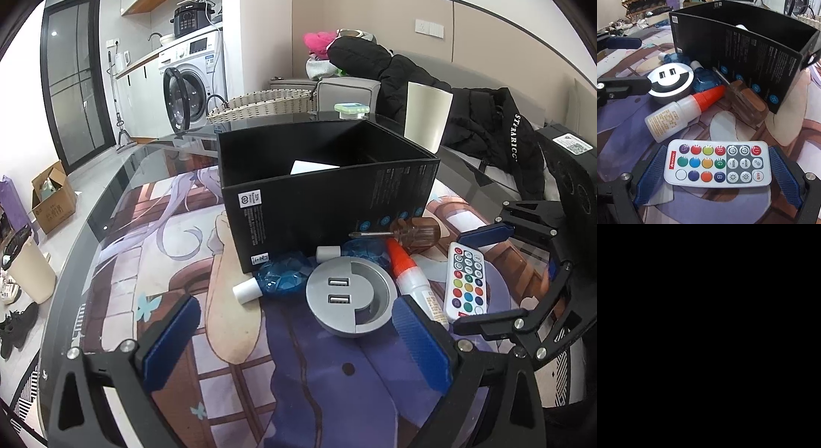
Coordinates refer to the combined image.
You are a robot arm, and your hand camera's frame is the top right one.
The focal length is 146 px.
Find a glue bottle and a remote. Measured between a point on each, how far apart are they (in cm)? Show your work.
Glue bottle: at (673, 117), depth ≈ 12.3 cm
Remote: at (718, 164), depth ≈ 10.9 cm
Offset in the image plane ≈ 5.4 cm
Depth offset = 12.3 - 10.9 = 1.4 cm
Distance = sqrt(offset in the image plane^2 + depth offset^2) = sqrt(5.4^2 + 1.4^2) = 5.6 cm
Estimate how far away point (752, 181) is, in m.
0.100
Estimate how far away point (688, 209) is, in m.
0.092
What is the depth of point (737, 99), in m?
0.136
